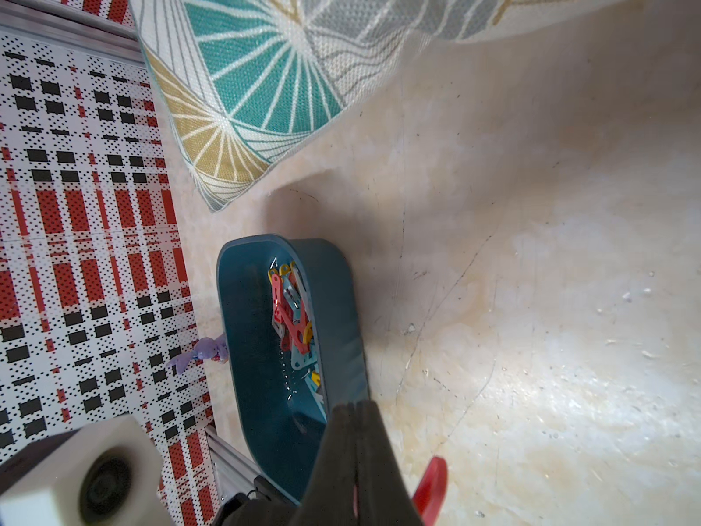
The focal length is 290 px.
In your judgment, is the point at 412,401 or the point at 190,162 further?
the point at 412,401

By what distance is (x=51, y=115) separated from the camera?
1.626 feet

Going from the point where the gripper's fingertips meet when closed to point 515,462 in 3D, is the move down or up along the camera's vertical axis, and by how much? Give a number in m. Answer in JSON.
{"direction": "down", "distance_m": 0.081}

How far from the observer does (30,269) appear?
47.0cm

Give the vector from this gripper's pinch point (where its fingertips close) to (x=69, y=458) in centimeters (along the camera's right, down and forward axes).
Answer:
(-9.7, 1.0, 0.2)

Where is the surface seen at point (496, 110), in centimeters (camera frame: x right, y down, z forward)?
(9.0, -8.7, 18.0)

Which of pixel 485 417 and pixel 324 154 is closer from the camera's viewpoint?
pixel 485 417

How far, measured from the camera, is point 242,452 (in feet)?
1.75

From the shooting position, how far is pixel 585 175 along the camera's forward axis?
0.16 metres

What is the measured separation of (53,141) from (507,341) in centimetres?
72.0

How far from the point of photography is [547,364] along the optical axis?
185 millimetres

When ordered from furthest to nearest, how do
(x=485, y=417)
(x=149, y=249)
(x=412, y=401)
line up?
(x=149, y=249), (x=412, y=401), (x=485, y=417)

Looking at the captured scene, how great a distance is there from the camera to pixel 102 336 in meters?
0.53

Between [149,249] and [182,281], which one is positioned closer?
[149,249]

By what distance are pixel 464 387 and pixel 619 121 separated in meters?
0.18

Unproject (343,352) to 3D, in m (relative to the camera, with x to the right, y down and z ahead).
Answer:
(-0.006, 0.071, 0.253)

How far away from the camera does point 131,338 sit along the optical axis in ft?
1.84

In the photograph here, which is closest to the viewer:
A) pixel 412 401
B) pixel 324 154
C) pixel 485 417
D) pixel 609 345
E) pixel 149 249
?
pixel 609 345

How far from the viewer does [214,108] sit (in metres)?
0.16

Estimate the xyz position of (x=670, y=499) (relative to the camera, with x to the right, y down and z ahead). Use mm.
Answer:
(170, 117, 157)

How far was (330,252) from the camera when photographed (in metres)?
0.27

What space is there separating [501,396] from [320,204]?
21.6cm

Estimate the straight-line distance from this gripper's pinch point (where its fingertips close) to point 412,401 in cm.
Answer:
18.2

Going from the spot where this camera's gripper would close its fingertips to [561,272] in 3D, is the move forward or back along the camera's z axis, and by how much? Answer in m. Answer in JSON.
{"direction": "forward", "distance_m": 0.077}

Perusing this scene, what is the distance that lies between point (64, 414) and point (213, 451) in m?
0.27

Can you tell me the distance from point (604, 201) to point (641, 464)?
136 mm

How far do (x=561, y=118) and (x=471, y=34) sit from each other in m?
0.09
